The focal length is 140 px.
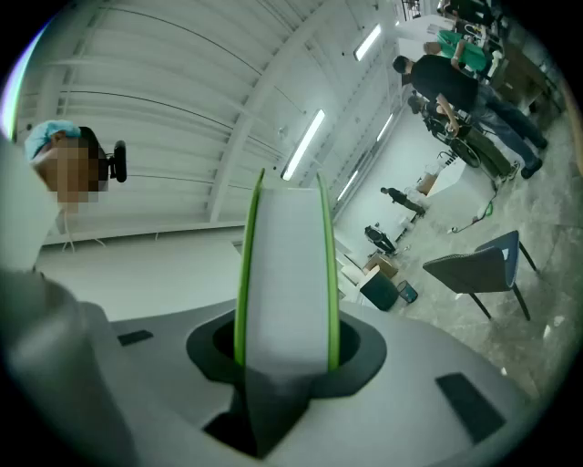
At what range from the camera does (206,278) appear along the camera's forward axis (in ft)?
4.407

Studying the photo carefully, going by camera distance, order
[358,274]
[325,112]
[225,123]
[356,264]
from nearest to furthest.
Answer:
[225,123]
[325,112]
[358,274]
[356,264]

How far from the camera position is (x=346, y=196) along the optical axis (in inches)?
204.79

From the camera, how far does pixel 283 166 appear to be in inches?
94.74

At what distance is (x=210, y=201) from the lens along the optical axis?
5.724ft

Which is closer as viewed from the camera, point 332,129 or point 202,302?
point 202,302

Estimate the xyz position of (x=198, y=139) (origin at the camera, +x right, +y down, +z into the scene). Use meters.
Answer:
(-1.027, -1.000, 1.185)

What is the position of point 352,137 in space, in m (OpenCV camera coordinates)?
(1.710, -2.598, 3.264)

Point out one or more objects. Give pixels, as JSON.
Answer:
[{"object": "book", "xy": [287, 265]}]

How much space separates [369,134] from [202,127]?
15.412 feet

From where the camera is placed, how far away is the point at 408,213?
13.428 ft

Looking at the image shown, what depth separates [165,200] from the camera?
1.308 metres

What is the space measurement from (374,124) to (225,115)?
461.7cm

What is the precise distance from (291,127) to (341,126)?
1345 millimetres

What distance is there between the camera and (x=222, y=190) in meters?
1.638

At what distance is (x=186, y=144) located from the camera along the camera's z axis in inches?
44.60

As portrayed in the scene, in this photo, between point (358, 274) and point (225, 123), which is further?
point (358, 274)

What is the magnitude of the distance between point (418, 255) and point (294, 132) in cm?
342.3
